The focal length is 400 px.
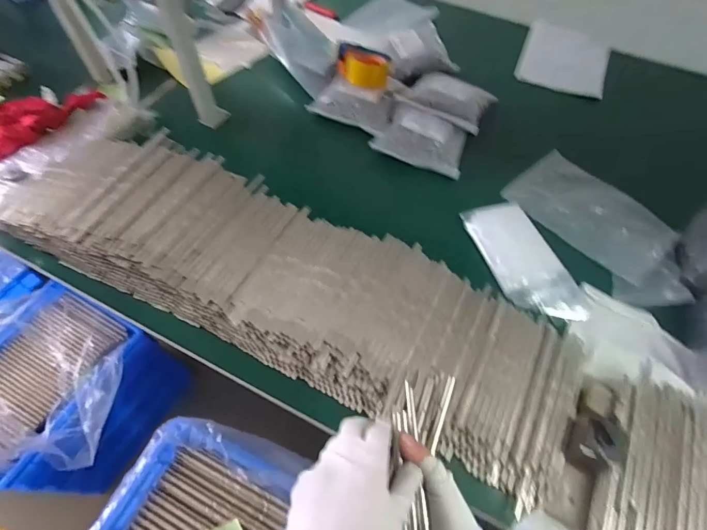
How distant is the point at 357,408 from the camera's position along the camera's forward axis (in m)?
0.590

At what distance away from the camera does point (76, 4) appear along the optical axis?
2.536 feet

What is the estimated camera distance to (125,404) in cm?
106.3

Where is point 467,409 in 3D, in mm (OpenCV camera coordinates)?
(155, 197, 548)

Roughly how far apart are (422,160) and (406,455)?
0.613m

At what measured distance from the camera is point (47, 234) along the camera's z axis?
25.12 inches

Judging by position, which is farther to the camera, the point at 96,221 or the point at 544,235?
the point at 544,235

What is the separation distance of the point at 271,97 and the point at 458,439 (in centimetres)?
81.8

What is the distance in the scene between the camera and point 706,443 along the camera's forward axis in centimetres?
52.5

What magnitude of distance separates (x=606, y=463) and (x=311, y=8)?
1.198 metres

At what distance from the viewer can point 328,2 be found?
1171mm

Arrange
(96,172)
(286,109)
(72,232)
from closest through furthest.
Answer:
(72,232) → (96,172) → (286,109)

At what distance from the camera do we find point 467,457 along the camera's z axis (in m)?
0.556

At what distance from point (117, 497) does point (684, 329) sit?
2.995ft

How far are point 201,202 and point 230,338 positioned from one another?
0.224m

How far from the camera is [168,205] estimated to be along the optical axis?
2.097 ft

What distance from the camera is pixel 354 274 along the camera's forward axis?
0.629 meters

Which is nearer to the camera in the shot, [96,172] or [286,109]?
[96,172]

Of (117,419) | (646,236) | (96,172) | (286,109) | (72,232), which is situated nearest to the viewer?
(72,232)

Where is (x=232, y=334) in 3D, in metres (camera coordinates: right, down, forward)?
(-0.185, 0.107, 0.615)

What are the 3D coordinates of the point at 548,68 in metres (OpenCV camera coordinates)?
(0.468, -0.472, 0.968)

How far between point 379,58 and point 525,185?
0.440 meters

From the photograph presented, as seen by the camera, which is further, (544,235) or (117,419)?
(117,419)
